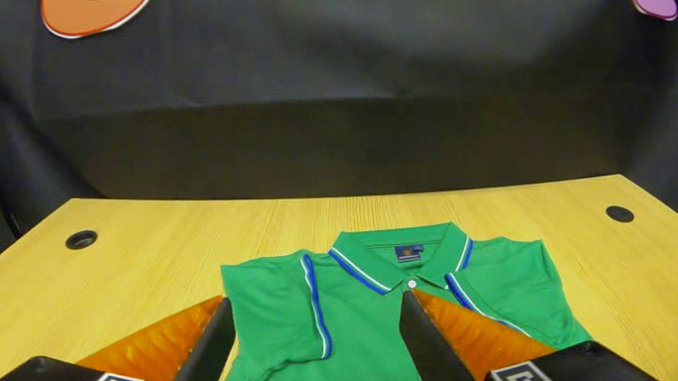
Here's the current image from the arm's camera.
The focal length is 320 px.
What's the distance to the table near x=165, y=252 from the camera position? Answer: about 39.0 cm
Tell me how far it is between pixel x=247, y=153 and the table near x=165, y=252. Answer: about 20.0 cm
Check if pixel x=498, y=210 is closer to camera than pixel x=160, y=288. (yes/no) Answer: no
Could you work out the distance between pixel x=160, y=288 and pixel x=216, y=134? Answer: about 24.7 cm
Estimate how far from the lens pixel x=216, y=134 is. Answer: about 41.7 cm
